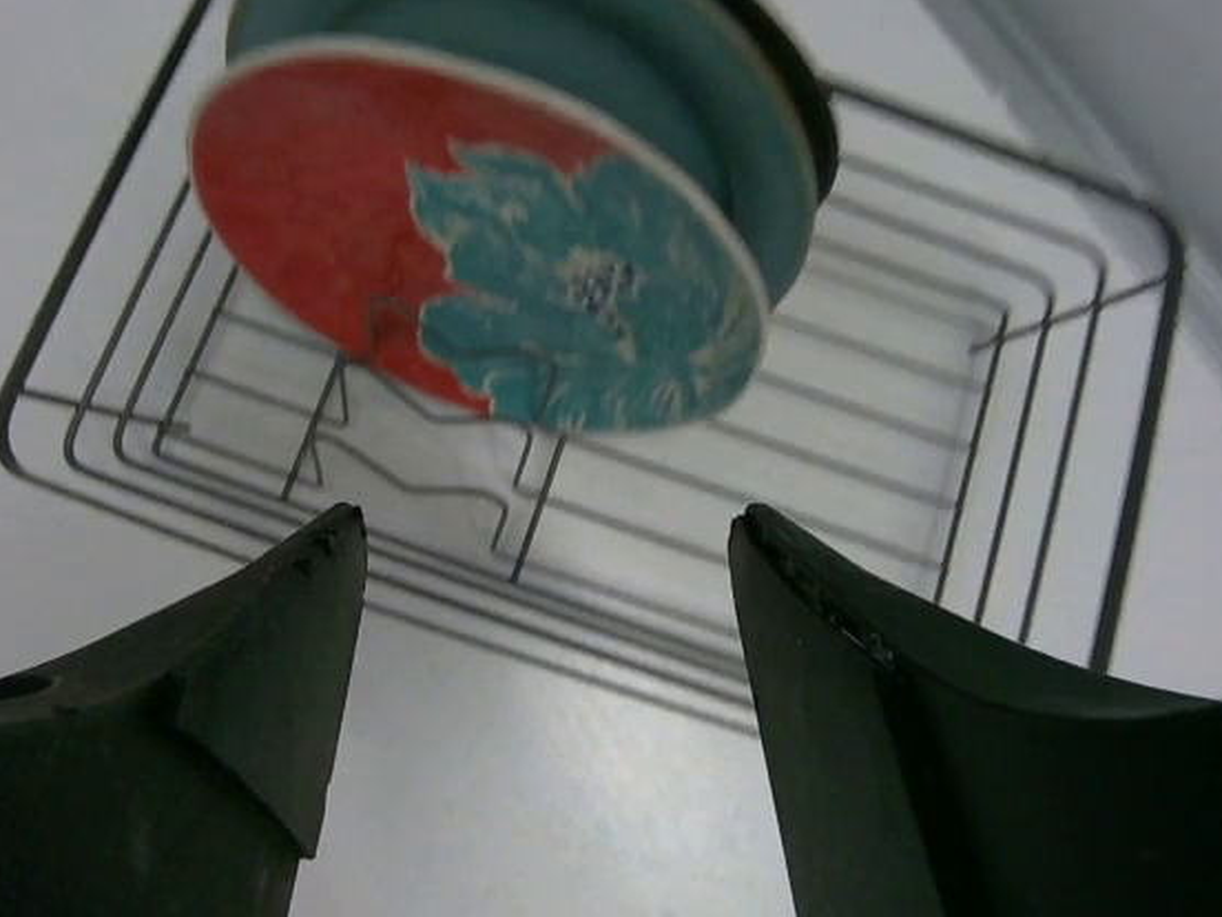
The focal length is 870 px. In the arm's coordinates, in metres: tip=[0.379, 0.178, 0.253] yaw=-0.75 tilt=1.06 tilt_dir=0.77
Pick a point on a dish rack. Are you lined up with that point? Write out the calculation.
Dish rack: at (972, 331)
Spot straight below the gripper: (503, 562)
Offset right in the image ≈ 0.240 m
Offset up in the image ≈ 0.113 m
Image right, in the arm's axes = (cos(yaw), sin(yaw)) = (cos(-0.75), sin(-0.75)) = (0.732, -0.682)
Image up, in the arm's axes = (-sin(yaw), cos(yaw)) = (0.682, 0.732)
Move = offset right · image right + offset up · image up = 0.240 · (0.732, -0.682) + 0.113 · (0.682, 0.732) = (0.253, -0.081) m
Goal = tip + move = (0.379, 0.178) + (0.253, -0.081) = (0.632, 0.097) m
Length of the move = √(0.253² + (-0.081)²) = 0.266 m
Lined up (within 0.02 m)? 0.266 ≥ 0.02, so no
